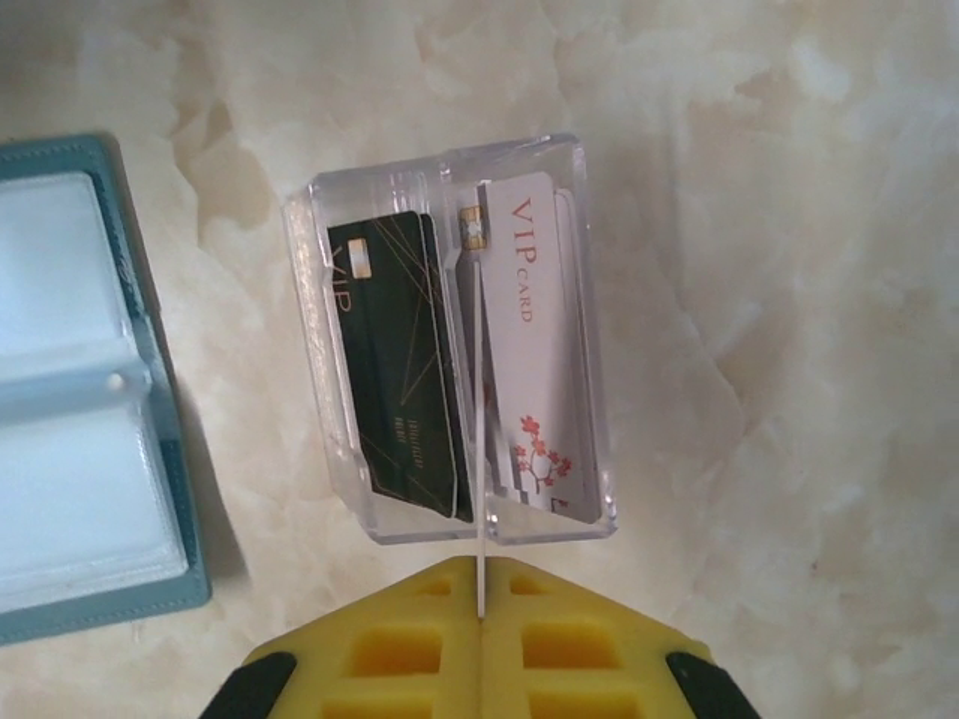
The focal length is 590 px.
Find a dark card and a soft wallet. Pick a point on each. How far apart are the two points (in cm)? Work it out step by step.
Dark card: pixel (387, 291), depth ≈ 16.5 cm
Soft wallet: pixel (98, 513), depth ≈ 18.9 cm
Difference across the image ≈ 12.0 cm
Depth difference = 18.9 - 16.5 = 2.4 cm
Straight-line distance = sqrt(difference across the image^2 + depth difference^2) = sqrt(12.0^2 + 2.4^2) = 12.2 cm
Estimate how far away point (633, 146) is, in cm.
20.0
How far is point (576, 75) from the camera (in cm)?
19.5
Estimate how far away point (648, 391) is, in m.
0.217
